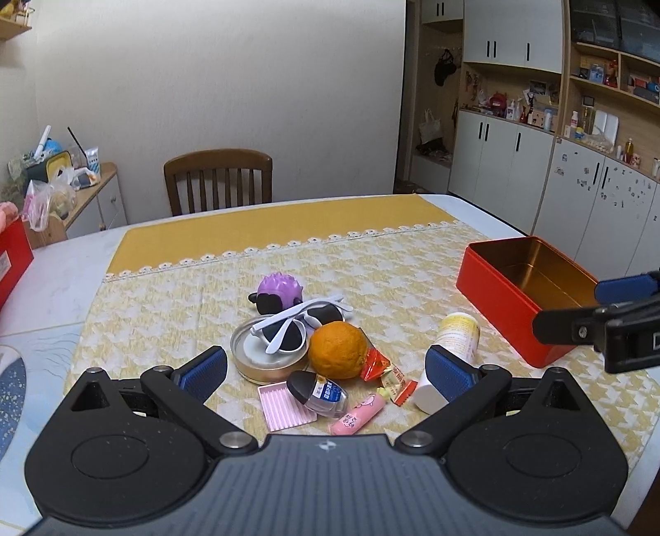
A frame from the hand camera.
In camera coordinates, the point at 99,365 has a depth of 10 inches.
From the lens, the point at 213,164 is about 43 inches away.
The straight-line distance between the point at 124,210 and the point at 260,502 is 54 inches.
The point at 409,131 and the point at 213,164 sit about 100 inches from each other.
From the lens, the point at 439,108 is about 110 inches away.
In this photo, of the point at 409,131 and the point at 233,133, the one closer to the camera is the point at 233,133.
